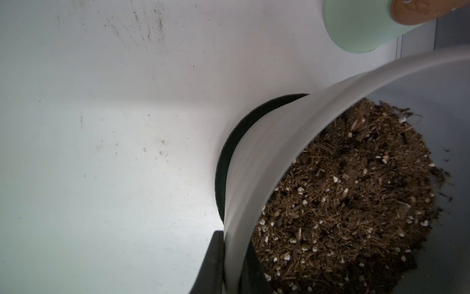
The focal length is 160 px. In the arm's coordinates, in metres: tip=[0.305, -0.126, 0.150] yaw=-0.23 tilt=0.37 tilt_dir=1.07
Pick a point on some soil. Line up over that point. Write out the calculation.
Soil: at (350, 211)
Where the gripper would land: (232, 238)
Error right in the image: about 0.116 m
Error up in the image: about -0.016 m, ignoring height (the point only appears above the landing spot because of the viewpoint)
Image right, in the arm's axes = (cos(yaw), sin(yaw)) = (cos(-0.23), sin(-0.23)) = (0.974, -0.228)
Image up, in the arm's axes = (-sin(yaw), cos(yaw)) = (0.228, 0.974)
Move = error right * image right + error up * image up = 0.116 * (0.974, -0.228) + (-0.016) * (0.228, 0.974) = (0.109, -0.042) m
Target = tip + move = (0.305, -0.126) + (0.109, -0.042) = (0.414, -0.168) m
Distance to move = sqrt(0.109^2 + (-0.042)^2) = 0.117 m
Lined up before the move (within 0.02 m)? 0.117 >= 0.02, so no
